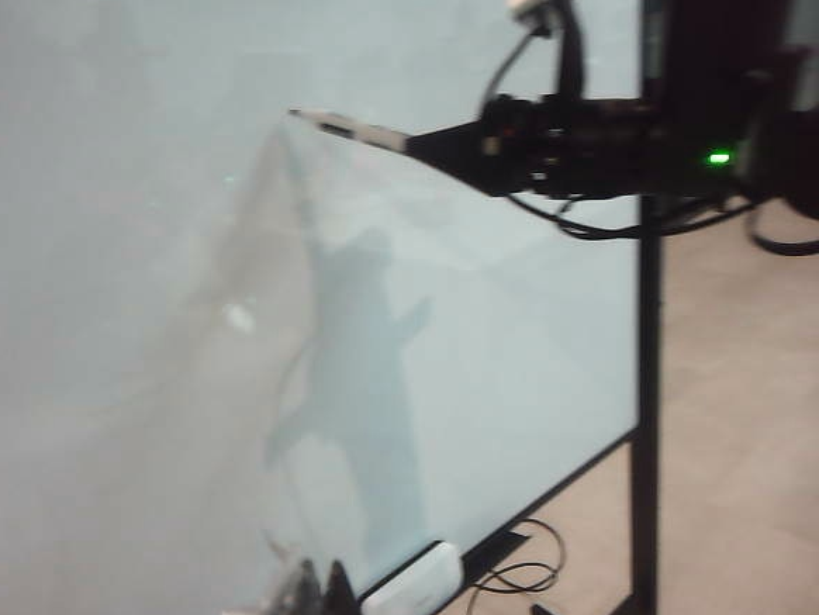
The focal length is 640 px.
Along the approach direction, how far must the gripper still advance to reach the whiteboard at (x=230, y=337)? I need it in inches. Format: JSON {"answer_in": 15.1}
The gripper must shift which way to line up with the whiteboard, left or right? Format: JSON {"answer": "left"}
